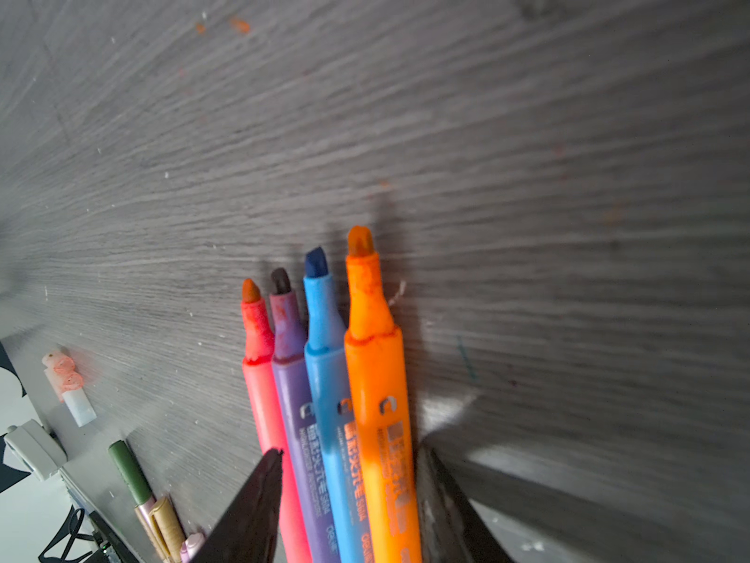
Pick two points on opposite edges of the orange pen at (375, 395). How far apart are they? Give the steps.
Actual size ≈ 1.4 cm
Opposite edges: (352, 398), (407, 392)
Size in pixels = √((407 − 352)² + (398 − 392)²) = 55 px
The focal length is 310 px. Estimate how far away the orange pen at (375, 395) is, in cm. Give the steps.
Depth = focal length × actual size / size in pixels = 310 × 1.4 / 55 = 7.9 cm
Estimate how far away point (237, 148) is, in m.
0.096
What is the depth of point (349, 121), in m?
0.074
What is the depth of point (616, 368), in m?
0.062
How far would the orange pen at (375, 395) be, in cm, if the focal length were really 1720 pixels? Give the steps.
Depth = focal length × actual size / size in pixels = 1720 × 1.4 / 55 = 43.8 cm
